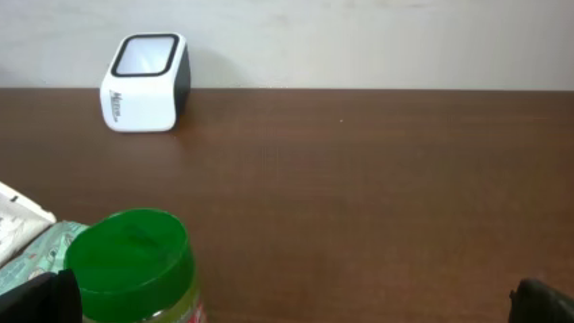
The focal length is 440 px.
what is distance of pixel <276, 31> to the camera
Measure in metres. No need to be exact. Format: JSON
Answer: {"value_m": 0.59}
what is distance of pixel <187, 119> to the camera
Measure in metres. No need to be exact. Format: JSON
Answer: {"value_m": 0.56}
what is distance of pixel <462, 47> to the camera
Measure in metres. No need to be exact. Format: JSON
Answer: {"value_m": 0.57}
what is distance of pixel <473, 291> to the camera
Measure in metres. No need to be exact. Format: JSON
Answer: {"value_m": 0.31}
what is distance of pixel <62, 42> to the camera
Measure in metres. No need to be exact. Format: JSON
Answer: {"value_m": 0.64}
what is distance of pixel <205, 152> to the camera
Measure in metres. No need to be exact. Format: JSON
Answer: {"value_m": 0.49}
